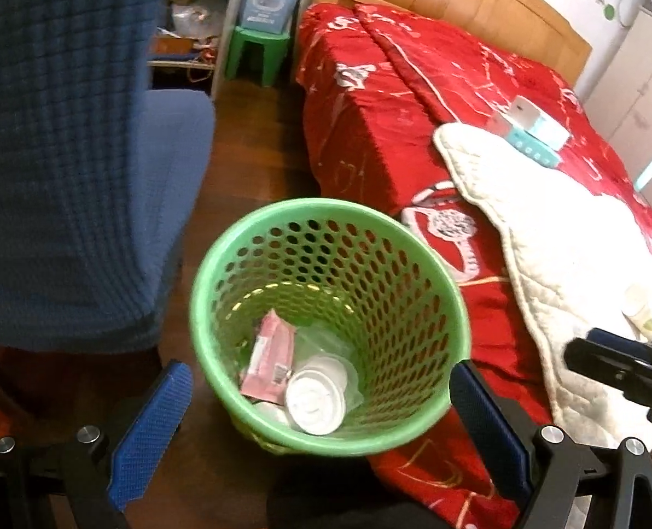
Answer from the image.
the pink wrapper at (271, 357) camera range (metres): 0.44
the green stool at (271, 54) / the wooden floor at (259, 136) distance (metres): 0.51
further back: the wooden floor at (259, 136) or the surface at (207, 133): wooden floor at (259, 136)
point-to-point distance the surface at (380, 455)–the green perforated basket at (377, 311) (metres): 0.20
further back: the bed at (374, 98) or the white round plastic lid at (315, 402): bed
